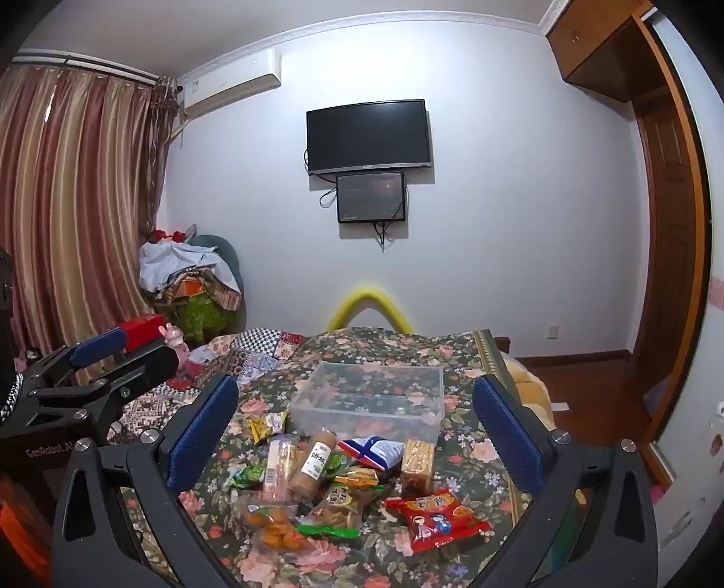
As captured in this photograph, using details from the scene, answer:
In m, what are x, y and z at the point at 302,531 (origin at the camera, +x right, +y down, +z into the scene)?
(-0.059, 0.269, 0.239)

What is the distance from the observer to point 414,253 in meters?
1.617

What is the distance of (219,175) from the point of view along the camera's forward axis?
1744 millimetres

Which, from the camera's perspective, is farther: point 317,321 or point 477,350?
point 317,321

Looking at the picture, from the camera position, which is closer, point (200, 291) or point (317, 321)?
point (200, 291)

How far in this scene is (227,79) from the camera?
1394 mm

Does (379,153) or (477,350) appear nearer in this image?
(477,350)

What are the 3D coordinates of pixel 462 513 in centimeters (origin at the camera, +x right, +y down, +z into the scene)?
(12.3, 24.2, 23.1)

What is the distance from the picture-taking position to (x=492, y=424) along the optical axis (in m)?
0.089

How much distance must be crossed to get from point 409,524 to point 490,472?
0.169 metres

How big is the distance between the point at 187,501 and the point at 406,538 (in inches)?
13.16

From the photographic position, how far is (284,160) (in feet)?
5.328

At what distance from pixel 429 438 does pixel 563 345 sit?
177.2cm

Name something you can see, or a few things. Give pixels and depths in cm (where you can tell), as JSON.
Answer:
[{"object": "blue-white packet", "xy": [373, 452], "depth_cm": 33.8}, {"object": "square cracker pack", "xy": [416, 466], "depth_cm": 29.8}, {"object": "yellow packet", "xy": [267, 425], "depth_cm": 48.4}, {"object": "clear plastic box", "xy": [369, 400]}, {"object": "red packet", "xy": [437, 518], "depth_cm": 23.1}, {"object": "brown biscuit roll", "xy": [312, 466], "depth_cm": 32.6}]

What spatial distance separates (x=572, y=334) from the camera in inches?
59.50

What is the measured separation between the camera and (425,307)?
1687 millimetres

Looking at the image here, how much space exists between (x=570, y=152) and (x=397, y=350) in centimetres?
170.3

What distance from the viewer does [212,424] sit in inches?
3.33
